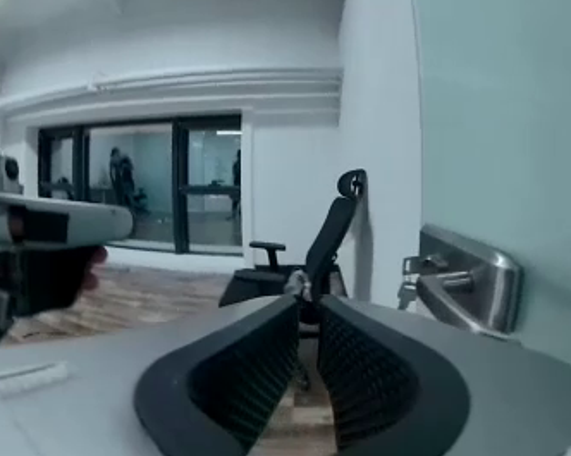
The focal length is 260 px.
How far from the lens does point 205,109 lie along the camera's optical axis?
2.454 metres

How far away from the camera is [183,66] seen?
2216 mm

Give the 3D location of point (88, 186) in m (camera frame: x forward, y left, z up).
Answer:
(2.903, 2.501, 0.412)

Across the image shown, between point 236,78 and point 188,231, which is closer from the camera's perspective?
point 236,78

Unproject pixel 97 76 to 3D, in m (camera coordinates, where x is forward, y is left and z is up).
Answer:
(2.252, 2.147, 1.537)

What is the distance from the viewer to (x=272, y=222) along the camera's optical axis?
2.580 meters

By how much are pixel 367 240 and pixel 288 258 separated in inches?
54.78

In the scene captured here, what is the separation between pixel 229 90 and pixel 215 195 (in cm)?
111.8

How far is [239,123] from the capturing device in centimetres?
262.2

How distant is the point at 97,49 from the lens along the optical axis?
2207 mm

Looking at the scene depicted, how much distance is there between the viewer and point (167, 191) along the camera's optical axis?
2.864 meters

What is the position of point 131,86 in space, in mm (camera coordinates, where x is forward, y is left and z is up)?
(2161, 1577, 1314)

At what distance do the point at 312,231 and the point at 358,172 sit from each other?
128.2 cm

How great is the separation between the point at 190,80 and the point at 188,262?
1.816m

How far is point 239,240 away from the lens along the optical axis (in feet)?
9.353

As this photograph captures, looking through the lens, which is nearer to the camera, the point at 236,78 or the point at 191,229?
the point at 236,78

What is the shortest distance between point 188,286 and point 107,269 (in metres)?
0.933

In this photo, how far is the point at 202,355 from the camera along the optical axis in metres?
0.072

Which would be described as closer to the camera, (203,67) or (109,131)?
(203,67)

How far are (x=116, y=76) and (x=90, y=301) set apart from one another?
2069 mm

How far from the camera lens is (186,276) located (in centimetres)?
254.4
